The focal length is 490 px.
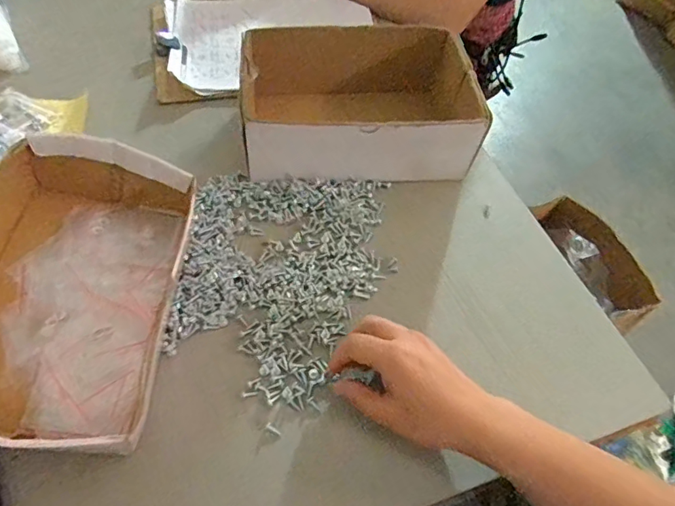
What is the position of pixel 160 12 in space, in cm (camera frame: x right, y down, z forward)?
(-26.4, -35.6, 72.0)

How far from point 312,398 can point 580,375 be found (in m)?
0.246

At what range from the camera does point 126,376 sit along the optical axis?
1.276 feet

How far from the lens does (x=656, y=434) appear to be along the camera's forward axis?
3.535 ft

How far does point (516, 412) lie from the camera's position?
1.181ft

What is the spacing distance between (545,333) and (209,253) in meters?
0.331

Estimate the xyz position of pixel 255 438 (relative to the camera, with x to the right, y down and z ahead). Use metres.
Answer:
(-0.067, 0.150, 0.389)

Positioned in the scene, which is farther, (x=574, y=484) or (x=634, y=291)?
(x=634, y=291)

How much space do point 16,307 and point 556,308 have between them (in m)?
0.490

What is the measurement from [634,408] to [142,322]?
1.436 feet

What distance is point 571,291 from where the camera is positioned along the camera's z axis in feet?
1.634

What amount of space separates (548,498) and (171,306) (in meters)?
0.339

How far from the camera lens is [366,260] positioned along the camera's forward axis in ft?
1.618

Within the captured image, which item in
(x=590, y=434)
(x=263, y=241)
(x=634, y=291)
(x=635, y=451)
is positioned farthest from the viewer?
(x=634, y=291)

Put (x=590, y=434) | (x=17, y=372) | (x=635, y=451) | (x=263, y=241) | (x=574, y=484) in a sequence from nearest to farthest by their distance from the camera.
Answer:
(x=574, y=484)
(x=17, y=372)
(x=590, y=434)
(x=263, y=241)
(x=635, y=451)

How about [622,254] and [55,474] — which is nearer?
[55,474]

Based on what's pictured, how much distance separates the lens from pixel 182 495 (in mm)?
365

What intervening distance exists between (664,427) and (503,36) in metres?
0.923

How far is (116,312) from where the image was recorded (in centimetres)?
41.3

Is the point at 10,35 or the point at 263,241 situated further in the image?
the point at 10,35

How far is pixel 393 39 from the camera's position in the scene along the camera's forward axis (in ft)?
1.875

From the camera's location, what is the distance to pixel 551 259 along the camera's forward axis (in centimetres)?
52.6

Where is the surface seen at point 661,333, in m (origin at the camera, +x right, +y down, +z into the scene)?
(1.237, 0.309, 1.891)
